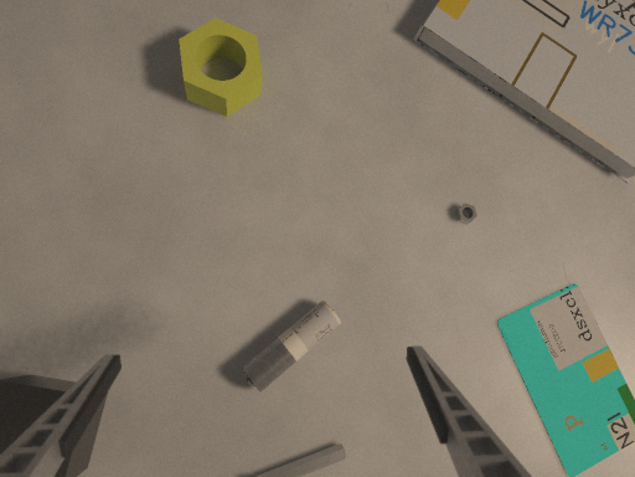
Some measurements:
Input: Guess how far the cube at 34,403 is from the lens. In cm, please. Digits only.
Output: 19.1
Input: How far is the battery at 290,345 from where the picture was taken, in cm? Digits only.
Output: 23.0
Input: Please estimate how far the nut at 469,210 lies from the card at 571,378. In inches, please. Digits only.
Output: 4.0
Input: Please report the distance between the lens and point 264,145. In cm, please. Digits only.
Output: 26.3
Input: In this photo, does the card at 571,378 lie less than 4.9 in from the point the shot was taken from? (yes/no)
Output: no
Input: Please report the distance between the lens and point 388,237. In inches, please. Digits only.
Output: 10.4
